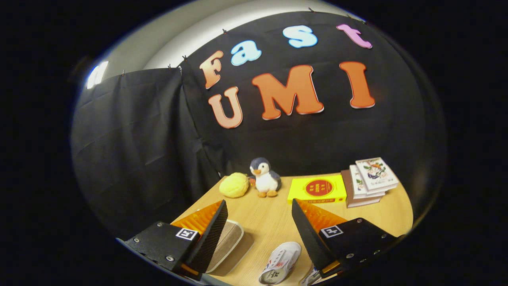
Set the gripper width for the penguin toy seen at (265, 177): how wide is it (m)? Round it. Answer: 0.11
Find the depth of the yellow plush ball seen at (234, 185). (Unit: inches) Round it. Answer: 25
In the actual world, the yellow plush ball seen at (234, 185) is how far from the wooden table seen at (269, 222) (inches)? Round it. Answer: 11
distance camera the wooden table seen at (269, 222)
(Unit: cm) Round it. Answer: 44
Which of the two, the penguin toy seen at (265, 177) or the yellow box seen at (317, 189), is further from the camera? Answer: penguin toy
